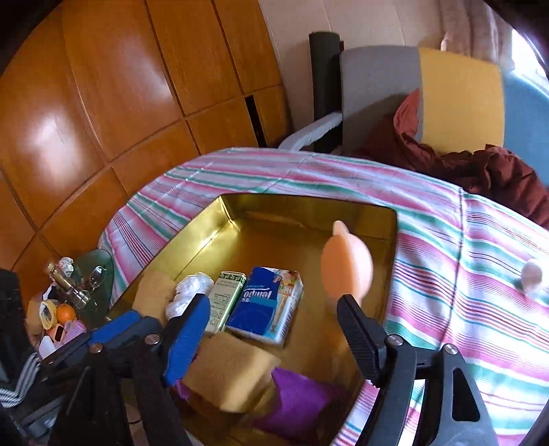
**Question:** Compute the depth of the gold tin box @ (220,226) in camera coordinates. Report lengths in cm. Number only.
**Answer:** 34.7

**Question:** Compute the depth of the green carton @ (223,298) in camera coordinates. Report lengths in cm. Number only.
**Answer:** 19.8

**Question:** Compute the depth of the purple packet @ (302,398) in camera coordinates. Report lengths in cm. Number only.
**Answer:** 11.4

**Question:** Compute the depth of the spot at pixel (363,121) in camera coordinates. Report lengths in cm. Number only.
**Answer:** 75.7

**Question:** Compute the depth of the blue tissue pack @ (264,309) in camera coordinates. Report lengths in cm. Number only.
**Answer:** 18.2

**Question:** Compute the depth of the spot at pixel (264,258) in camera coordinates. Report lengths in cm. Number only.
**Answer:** 27.3

